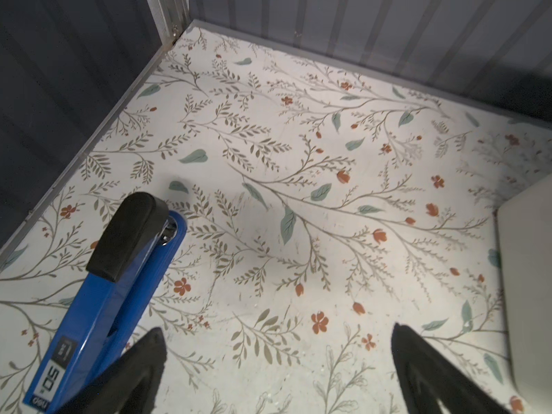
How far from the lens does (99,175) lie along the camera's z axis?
252mm

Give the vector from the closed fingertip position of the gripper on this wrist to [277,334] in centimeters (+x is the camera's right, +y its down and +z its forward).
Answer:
(0.1, 5.2, 10.7)

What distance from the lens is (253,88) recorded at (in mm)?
320

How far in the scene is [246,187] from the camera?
257mm

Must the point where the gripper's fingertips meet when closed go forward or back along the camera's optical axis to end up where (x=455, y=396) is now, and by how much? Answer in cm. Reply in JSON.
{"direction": "back", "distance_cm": 3.2}

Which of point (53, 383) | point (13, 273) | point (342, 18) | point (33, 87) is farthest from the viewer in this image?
point (342, 18)

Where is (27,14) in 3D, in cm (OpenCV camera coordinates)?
(-23.8, -17.2, 22.6)

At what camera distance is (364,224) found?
0.812ft

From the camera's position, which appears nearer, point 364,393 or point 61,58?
point 364,393

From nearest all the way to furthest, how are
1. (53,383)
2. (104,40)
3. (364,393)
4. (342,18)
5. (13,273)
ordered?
(53,383)
(364,393)
(13,273)
(104,40)
(342,18)

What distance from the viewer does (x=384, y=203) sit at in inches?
10.22

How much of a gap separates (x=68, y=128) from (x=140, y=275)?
0.222 meters

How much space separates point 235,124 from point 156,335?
249 millimetres

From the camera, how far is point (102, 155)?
26.2 centimetres

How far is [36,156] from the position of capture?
0.878ft

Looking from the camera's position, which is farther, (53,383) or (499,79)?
(499,79)

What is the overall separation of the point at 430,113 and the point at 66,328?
44.2 centimetres

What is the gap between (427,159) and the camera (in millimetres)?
290

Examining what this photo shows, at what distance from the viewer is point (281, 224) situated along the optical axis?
0.241 meters

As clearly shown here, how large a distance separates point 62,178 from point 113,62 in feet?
0.541

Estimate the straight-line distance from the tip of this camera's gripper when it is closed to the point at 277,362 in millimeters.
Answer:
120

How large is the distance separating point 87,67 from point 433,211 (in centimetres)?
44.9

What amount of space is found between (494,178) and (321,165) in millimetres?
219

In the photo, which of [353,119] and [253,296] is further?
[353,119]

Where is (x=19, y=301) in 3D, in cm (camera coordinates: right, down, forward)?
(-21.8, 7.5, 20.1)

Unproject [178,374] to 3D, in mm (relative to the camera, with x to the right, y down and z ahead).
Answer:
(-77, 124, 186)

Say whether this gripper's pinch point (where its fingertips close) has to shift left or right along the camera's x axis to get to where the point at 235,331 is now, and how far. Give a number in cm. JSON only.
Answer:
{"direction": "left", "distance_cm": 3.5}
